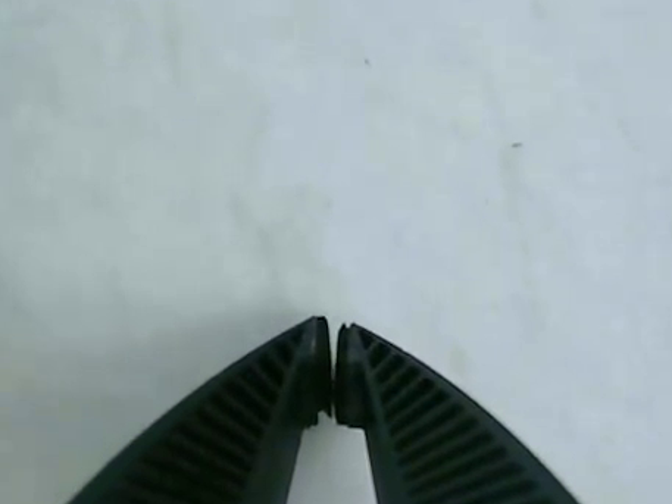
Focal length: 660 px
In camera coordinates, the spot at pixel (313, 149) has a depth of 5.8 inches.
The distance between the lens and the spot at pixel (655, 130) is 6.7 inches.
The depth of the spot at pixel (33, 396) is 5.4 inches.
The spot at pixel (175, 469) appears at a camera distance of 3.6 inches.
From the spot at pixel (505, 143) to the spot at pixel (393, 2) it is 1.7 inches.
The camera is separated from the spot at pixel (505, 143) by 6.3 inches.
From where the picture was taken, the spot at pixel (243, 49) is about 5.8 inches away.
The photo places the spot at pixel (393, 2) at a depth of 6.1 inches.
